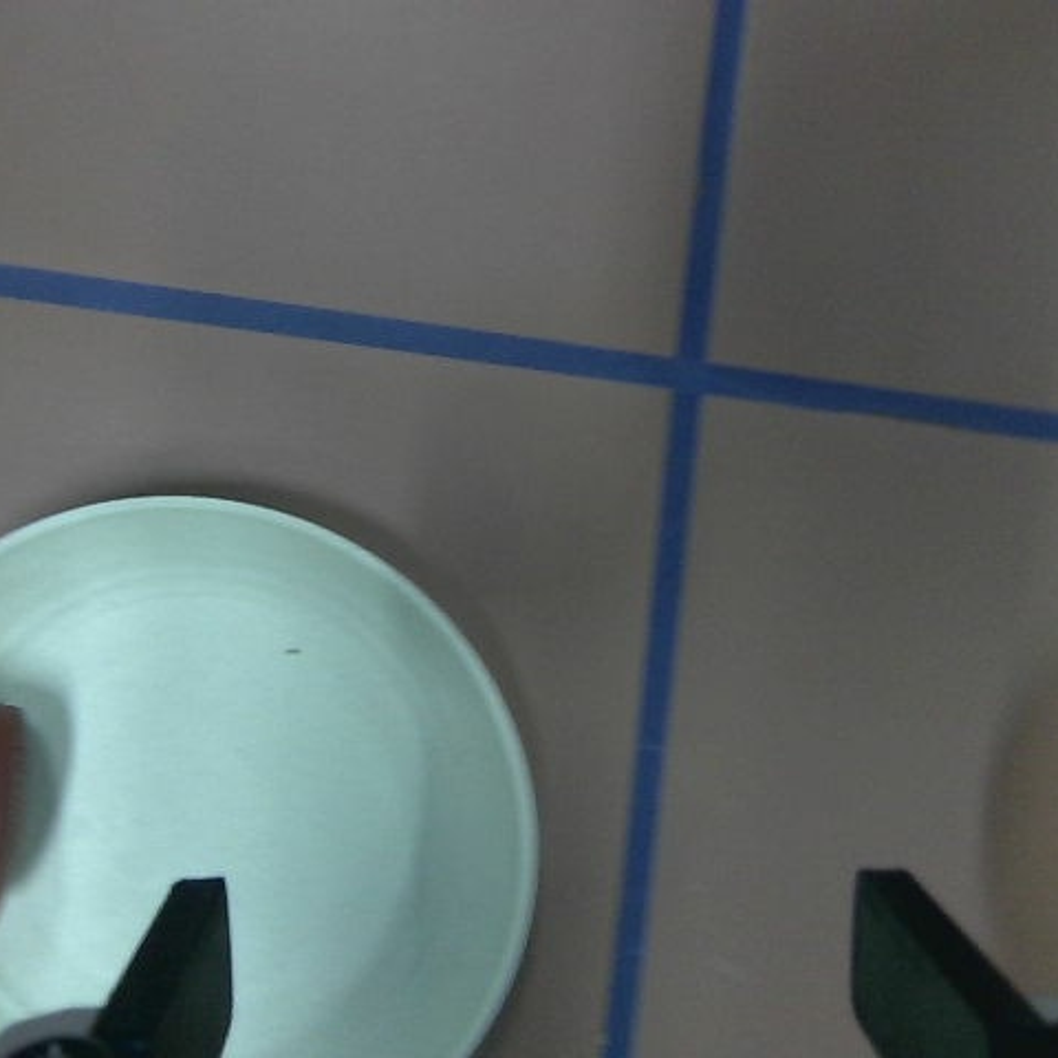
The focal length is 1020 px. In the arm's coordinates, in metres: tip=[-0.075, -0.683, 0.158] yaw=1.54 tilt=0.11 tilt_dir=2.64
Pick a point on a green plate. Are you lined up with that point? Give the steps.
Green plate: pixel (252, 704)
Going straight down, the gripper lands at: (475, 724)
Gap right in the image ≈ -0.067 m
Gap up in the image ≈ 0.004 m
Image right, in the arm's axes = (cos(yaw), sin(yaw)) = (cos(1.54), sin(1.54)) = (0.031, 1.000)
Image up, in the arm's axes = (-sin(yaw), cos(yaw)) = (-1.000, 0.031)
Move = gap right * image right + gap up * image up = -0.067 * (0.031, 1.000) + 0.004 * (-1.000, 0.031) = (-0.006, -0.067) m
Goal = tip + move = (-0.075, -0.683) + (-0.006, -0.067) = (-0.081, -0.750) m
Length of the move = sqrt((-0.006)^2 + (-0.067)^2) = 0.067 m
Lined up (within 0.02 m)? 0.067 >= 0.02, so no
